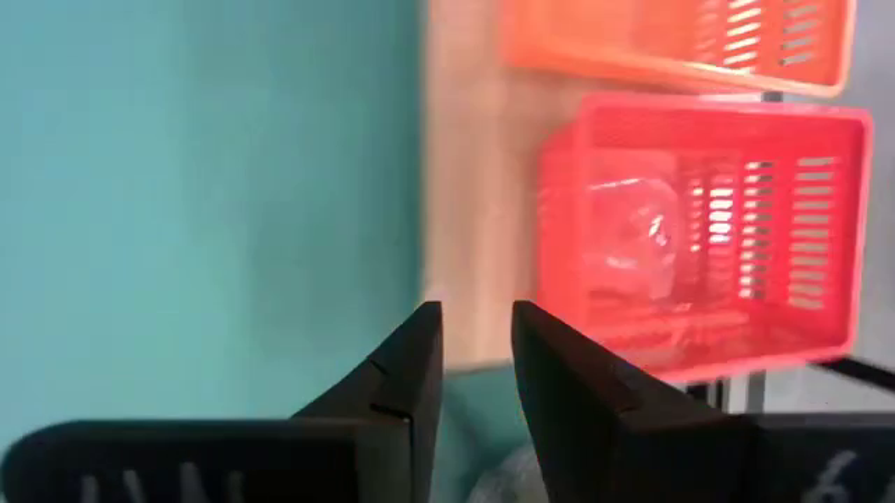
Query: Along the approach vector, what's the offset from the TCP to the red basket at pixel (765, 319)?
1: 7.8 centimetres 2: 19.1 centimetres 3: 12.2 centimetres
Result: 3
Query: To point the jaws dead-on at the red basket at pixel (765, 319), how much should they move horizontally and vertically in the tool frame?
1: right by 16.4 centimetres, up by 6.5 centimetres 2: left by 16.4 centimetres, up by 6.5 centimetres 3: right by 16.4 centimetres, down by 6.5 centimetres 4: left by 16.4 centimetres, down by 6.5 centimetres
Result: 3
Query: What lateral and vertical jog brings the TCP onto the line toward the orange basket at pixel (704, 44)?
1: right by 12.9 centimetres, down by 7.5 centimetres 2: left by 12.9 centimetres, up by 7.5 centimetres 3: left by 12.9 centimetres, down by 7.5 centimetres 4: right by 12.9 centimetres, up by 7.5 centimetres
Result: 4
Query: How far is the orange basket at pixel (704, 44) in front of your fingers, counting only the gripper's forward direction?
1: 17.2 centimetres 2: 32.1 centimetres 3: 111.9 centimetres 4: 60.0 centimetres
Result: 1
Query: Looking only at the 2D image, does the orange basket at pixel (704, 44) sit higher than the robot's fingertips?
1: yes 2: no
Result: 1
